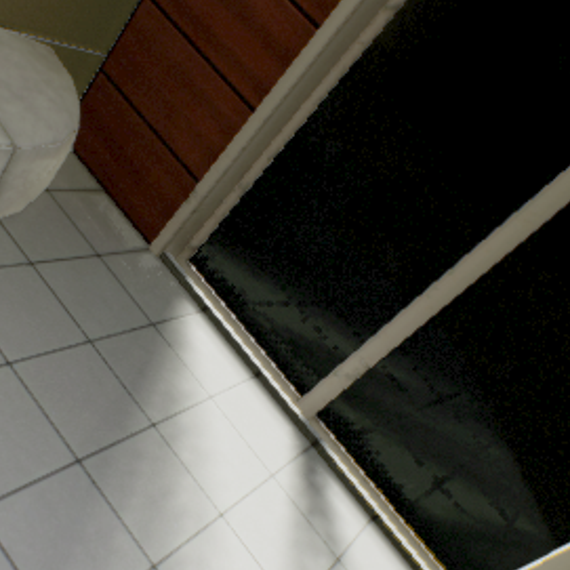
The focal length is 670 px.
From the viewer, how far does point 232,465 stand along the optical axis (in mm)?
3134

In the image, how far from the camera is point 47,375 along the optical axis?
2.71 meters

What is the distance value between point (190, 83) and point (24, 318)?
1.70m

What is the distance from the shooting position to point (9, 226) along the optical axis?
128 inches

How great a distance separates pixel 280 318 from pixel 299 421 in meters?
0.61

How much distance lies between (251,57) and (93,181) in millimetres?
1235

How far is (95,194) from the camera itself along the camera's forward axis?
4058 millimetres

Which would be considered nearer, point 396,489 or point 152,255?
point 396,489

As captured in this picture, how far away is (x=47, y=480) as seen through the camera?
233 cm

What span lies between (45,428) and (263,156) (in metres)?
2.03

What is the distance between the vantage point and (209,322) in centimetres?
391

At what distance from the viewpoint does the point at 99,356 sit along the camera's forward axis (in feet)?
9.93

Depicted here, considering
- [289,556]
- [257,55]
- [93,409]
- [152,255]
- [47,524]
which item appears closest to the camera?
[47,524]

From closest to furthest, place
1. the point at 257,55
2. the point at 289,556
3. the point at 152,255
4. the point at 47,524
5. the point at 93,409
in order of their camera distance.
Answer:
the point at 47,524 → the point at 93,409 → the point at 289,556 → the point at 257,55 → the point at 152,255

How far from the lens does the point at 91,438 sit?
103 inches

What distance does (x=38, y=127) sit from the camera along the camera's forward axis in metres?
2.85

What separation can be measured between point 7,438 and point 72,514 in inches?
14.7

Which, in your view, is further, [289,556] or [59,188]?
[59,188]

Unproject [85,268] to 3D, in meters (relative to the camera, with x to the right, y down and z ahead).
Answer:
(-1.06, -0.08, 3.44)

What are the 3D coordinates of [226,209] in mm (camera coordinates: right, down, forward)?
(-367, -424, 4003)

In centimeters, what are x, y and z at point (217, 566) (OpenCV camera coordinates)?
(-28, 115, 261)

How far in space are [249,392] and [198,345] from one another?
0.38 m

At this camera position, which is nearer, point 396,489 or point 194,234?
point 396,489
